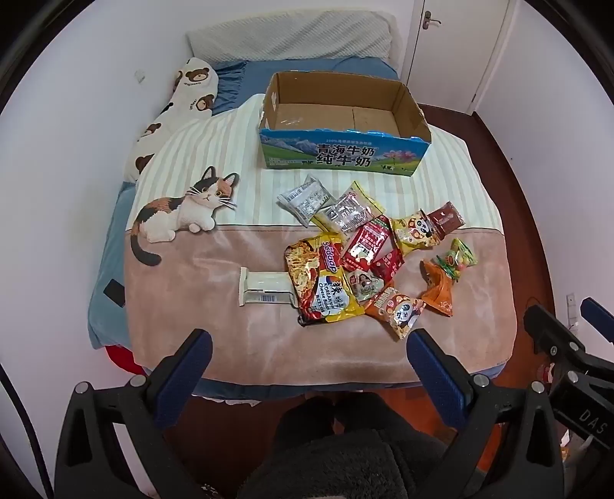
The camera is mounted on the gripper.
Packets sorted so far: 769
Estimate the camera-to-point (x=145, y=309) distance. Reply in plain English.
The depth of point (x=145, y=309) is 39.8 cm.
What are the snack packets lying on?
A bed with a cover
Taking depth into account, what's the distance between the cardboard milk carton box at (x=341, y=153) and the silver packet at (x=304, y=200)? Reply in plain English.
The Euclidean distance from the cardboard milk carton box at (x=341, y=153) to the silver packet at (x=304, y=200) measures 11.6 cm.
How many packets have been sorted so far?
So far, 769 packets have been sorted.
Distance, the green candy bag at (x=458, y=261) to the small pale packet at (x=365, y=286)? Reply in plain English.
A string stretched from the green candy bag at (x=458, y=261) to the small pale packet at (x=365, y=286) would measure 21.4 cm.
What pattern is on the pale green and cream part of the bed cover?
Stripes
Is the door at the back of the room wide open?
No, the door is closed.
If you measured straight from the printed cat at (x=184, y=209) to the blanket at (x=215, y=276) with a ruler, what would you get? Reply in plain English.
The blanket at (x=215, y=276) lies at a distance from the printed cat at (x=184, y=209) of about 16.1 cm.
